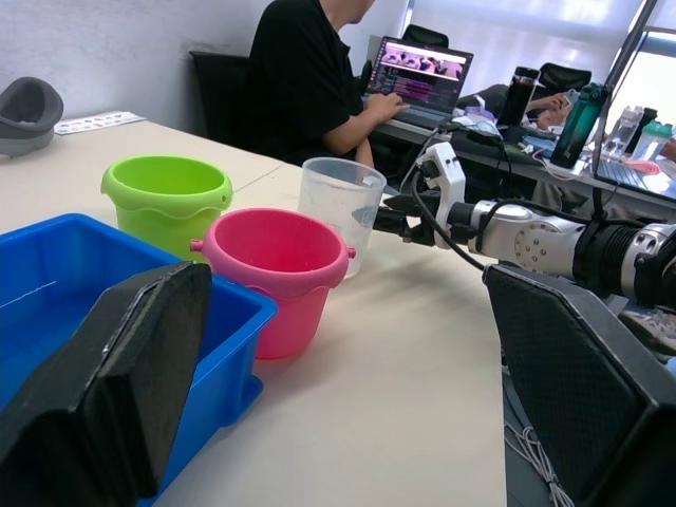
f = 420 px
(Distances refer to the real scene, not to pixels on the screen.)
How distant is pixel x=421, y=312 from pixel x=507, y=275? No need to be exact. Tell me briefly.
About 372 millimetres.
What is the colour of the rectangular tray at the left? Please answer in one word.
Blue
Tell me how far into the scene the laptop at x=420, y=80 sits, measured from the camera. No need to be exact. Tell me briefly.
Looks like 1423 millimetres.
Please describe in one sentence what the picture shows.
A gripper faces a pale table holding a blue tray, a green bucket, a pink bucket and a clear cup, with another robot arm beside the cup and people working in the background.
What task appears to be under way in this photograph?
Handling containers with robot arms
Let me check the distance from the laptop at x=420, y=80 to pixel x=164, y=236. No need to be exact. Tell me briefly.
About 1277 millimetres, straight-line.
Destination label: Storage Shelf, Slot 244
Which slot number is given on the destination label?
Slot 244
